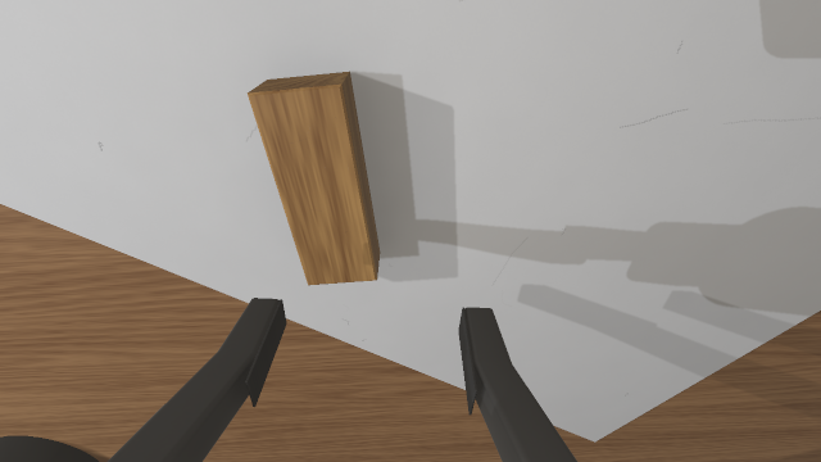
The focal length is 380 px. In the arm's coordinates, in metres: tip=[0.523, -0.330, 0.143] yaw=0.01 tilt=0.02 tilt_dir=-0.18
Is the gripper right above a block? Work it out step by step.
Block: at (320, 173)
Where the gripper would land: (382, 220)
Offset right in the image ≈ -0.023 m
Offset up in the image ≈ 0.034 m
Image right, in the arm's axes = (cos(yaw), sin(yaw)) = (cos(0.01), sin(0.01)) = (1.000, 0.010)
Image up, in the arm's axes = (-sin(yaw), cos(yaw)) = (-0.010, 1.000)
Move = offset right × image right + offset up × image up = -0.023 × (1.000, 0.010) + 0.034 × (-0.010, 1.000) = (-0.023, 0.034) m
Target = tip + move = (0.523, -0.330) + (-0.023, 0.034) = (0.500, -0.296) m
Distance to move = √((-0.023)² + 0.034²) = 0.041 m
Lined up (within 0.02 m)? 0.041 ≥ 0.02, so no
